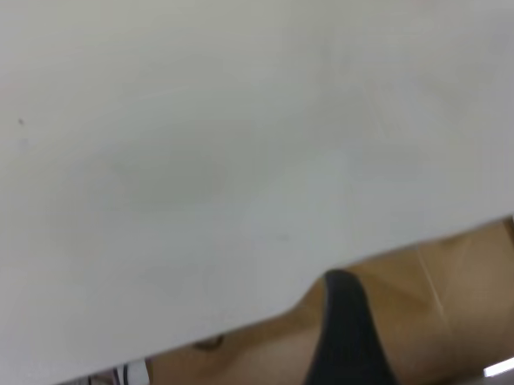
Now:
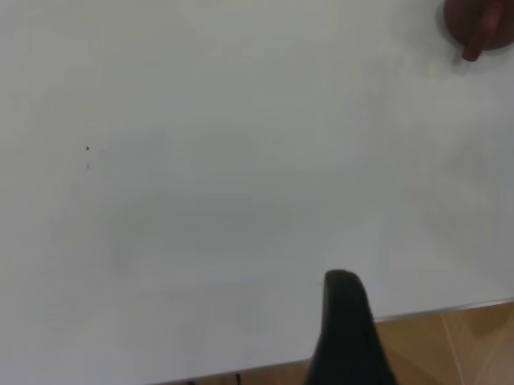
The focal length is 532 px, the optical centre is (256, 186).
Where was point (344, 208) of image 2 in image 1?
[303, 159]
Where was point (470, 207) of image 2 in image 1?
[429, 142]
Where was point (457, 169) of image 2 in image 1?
[413, 103]
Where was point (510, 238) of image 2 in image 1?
[470, 168]
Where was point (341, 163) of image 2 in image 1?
[295, 111]
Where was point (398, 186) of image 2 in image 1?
[355, 129]
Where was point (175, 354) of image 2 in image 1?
[149, 330]
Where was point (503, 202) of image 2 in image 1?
[461, 132]
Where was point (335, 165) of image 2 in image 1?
[290, 115]
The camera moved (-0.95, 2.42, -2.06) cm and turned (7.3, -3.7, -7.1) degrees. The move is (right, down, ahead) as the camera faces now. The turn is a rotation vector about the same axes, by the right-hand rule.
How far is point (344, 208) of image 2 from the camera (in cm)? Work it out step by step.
Match in image 1: (303, 159)
Lens distortion: small
Corrected for the turn = (303, 159) rotated by (-7.3, 3.7, 7.1) degrees = (337, 235)
Disparity in y = 235 - 208 = 27 px
Pixels from centre = 235 - 186 = 49 px
Depth = (focal length × move down - pixels from centre × move ahead) / disparity = (532 × 2.42 - 49 × (-2.06)) / 27 = (1287.44 - (-100.94)) / 27 = 1388.38 / 27 = 51.4 cm
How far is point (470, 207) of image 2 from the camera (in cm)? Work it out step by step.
Match in image 1: (429, 142)
Lens distortion: small
Corrected for the turn = (429, 142) rotated by (-7.3, 3.7, 7.1) degrees = (468, 234)
Disparity in y = 234 - 207 = 27 px
Pixels from centre = 234 - 186 = 48 px
Depth = (focal length × move down - pixels from centre × move ahead) / disparity = (532 × 2.42 - 48 × (-2.06)) / 27 = (1287.44 - (-98.88)) / 27 = 1386.32 / 27 = 51.3 cm
